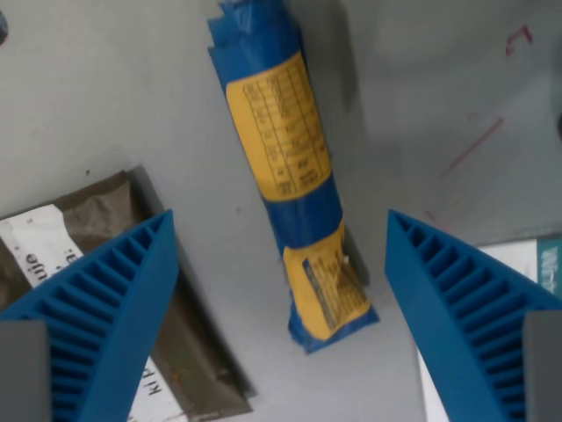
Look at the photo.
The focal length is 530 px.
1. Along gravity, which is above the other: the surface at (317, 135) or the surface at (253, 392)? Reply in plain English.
The surface at (317, 135) is higher.
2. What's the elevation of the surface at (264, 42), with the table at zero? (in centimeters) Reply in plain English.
Its height is 3.4 cm.
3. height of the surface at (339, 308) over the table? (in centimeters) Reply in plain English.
Its height is 2.9 cm.
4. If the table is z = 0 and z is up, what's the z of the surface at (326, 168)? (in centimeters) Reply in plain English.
Its height is 2.5 cm.
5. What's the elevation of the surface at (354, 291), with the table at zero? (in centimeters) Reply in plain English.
Its height is 2.3 cm.
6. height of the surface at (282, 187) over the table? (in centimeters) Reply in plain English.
It's 3.2 cm up.
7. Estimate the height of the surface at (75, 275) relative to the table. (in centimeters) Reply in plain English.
It's 13.6 cm up.
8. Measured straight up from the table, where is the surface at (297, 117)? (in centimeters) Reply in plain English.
Its height is 3.2 cm.
